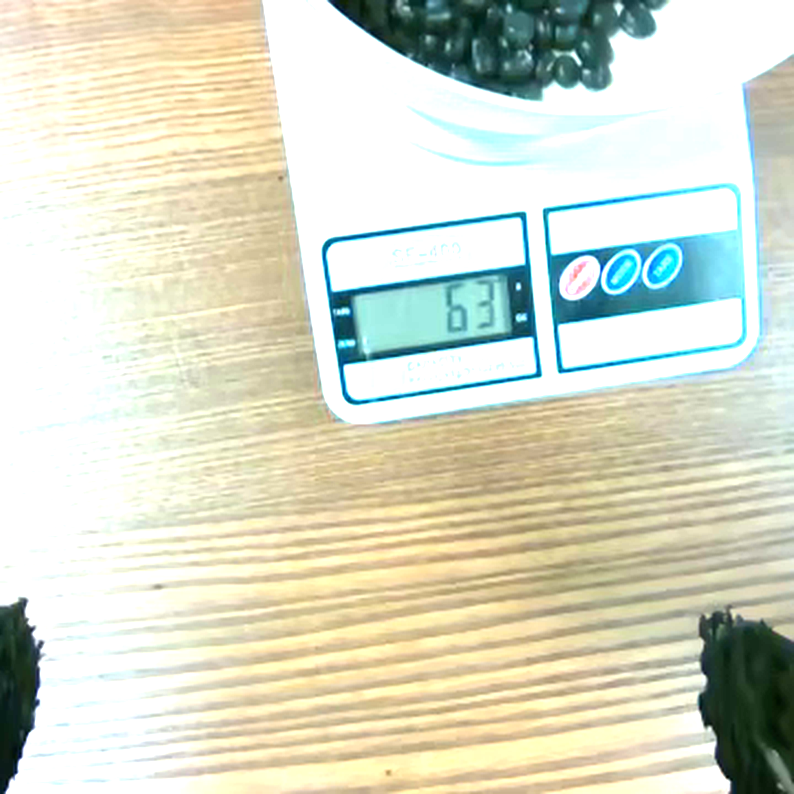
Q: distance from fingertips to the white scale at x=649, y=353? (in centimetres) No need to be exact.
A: 18 cm
